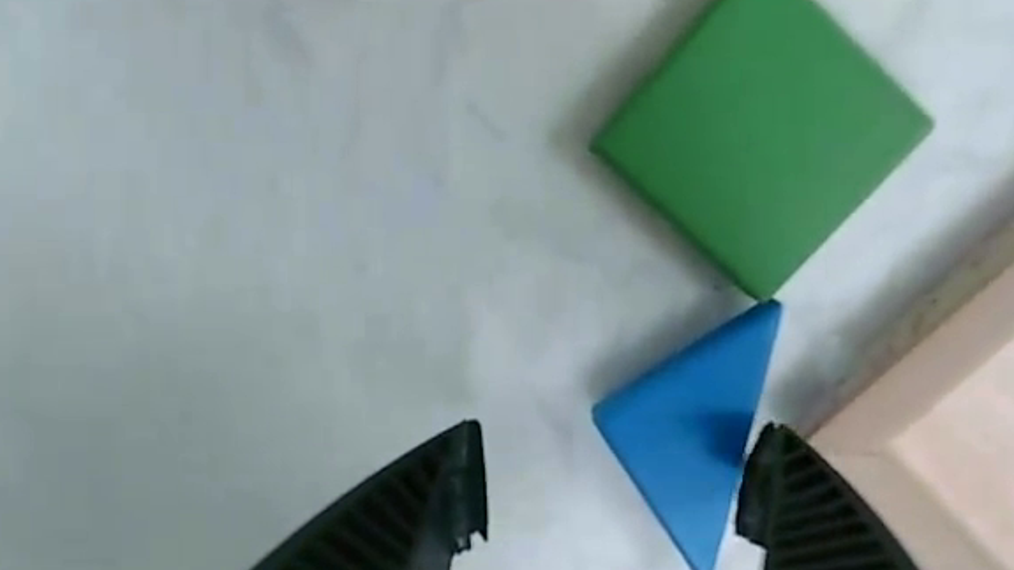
Estimate the width of the green square: is it below 20 millimetres?
[1] No
[2] Yes
Answer: [1]
With the small blue triangle as the fixed target, is the green square moved down or up in the image?
[1] down
[2] up
Answer: [1]
camera fixed. does the green square move left or right to get centred horizontally?
[1] right
[2] left
Answer: [2]
